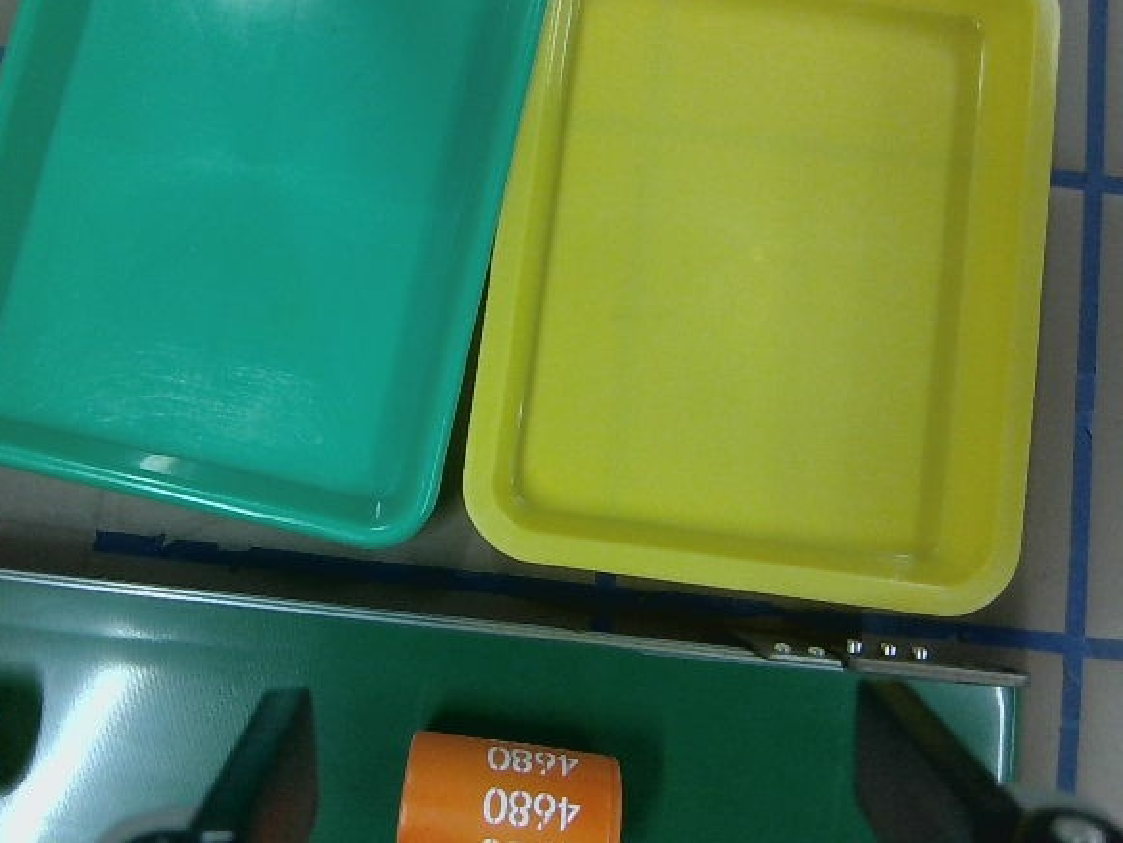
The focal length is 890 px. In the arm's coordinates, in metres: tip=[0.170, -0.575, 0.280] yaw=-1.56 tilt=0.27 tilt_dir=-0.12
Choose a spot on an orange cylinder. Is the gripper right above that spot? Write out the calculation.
Orange cylinder: at (473, 790)
Where the gripper would land: (521, 591)
Gap right in the picture ≈ -0.023 m
Gap up in the picture ≈ -0.067 m
Picture right, in the arm's axes = (cos(yaw), sin(yaw)) = (cos(-1.56), sin(-1.56)) = (0.011, -1.000)
Picture up, in the arm's axes = (-sin(yaw), cos(yaw)) = (1.000, 0.011)
Move = gap right · picture right + gap up · picture up = -0.023 · (0.011, -1.000) + (-0.067) · (1.000, 0.011) = (-0.067, 0.022) m
Target = tip + move = (0.170, -0.575) + (-0.067, 0.022) = (0.103, -0.553) m
Length of the move = √((-0.067)² + 0.022²) = 0.071 m
Lined up (within 0.02 m)? 0.071 ≥ 0.02, so no
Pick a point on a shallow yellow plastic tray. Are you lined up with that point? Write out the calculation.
Shallow yellow plastic tray: at (759, 358)
Where the gripper would land: (521, 591)
Gap right in the picture ≈ 0.120 m
Gap up in the picture ≈ 0.112 m
Picture right, in the arm's axes = (cos(yaw), sin(yaw)) = (cos(-1.56), sin(-1.56)) = (0.011, -1.000)
Picture up, in the arm's axes = (-sin(yaw), cos(yaw)) = (1.000, 0.011)
Move = gap right · picture right + gap up · picture up = 0.120 · (0.011, -1.000) + 0.112 · (1.000, 0.011) = (0.113, -0.119) m
Target = tip + move = (0.170, -0.575) + (0.113, -0.119) = (0.283, -0.694) m
Length of the move = √(0.113² + (-0.119)²) = 0.164 m
Lined up (within 0.02 m)? 0.164 ≥ 0.02, so no
